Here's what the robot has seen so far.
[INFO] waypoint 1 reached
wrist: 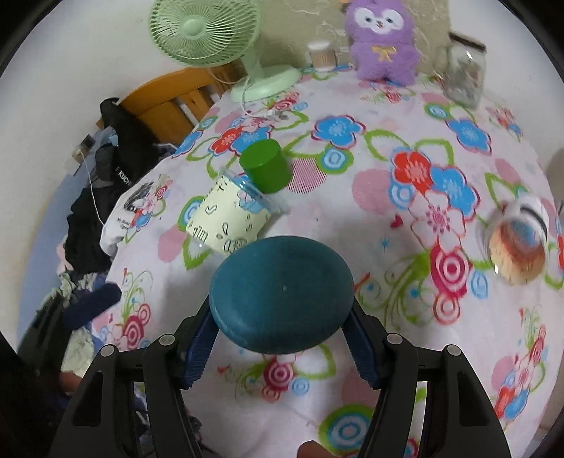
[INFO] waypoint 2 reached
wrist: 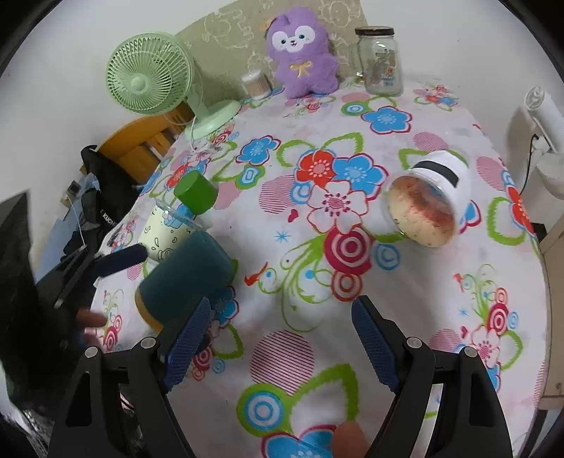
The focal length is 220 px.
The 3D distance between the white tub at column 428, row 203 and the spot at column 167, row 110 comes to 52.3 cm.
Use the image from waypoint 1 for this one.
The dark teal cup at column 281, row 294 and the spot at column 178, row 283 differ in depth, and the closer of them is the dark teal cup at column 281, row 294.
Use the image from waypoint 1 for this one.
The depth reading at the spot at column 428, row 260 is 16.6 cm.
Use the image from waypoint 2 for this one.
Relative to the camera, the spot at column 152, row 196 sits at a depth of 40.2 cm.
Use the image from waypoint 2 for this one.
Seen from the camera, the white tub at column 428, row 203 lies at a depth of 18.3 cm.
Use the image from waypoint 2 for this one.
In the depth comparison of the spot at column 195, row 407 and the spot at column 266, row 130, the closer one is the spot at column 195, row 407.
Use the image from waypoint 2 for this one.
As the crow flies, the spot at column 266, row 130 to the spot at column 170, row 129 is 49.4 cm.
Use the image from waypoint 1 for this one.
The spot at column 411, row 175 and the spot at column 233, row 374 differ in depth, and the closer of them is the spot at column 233, row 374.
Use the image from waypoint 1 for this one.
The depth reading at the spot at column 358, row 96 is 29.8 cm.
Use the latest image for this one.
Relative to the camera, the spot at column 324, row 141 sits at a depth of 28.6 cm.
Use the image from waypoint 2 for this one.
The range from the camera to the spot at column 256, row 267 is 22.2 cm.
